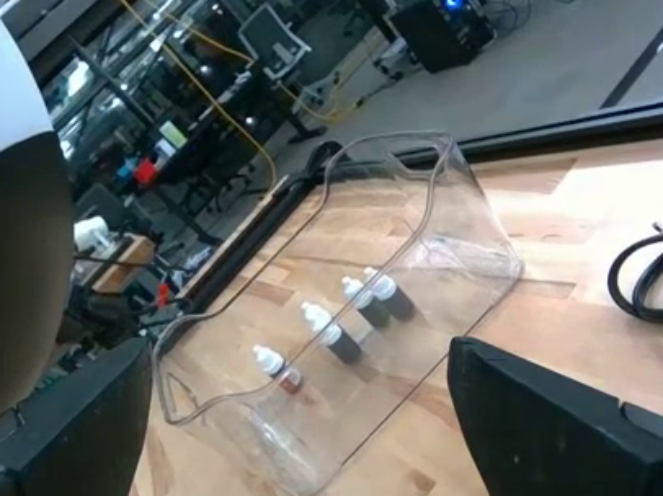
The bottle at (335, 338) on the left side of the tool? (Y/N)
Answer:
N
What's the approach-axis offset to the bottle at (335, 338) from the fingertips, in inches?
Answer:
Approximately 11.3in
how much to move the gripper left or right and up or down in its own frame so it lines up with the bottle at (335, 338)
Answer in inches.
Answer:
Right by 1.9in, down by 5.5in
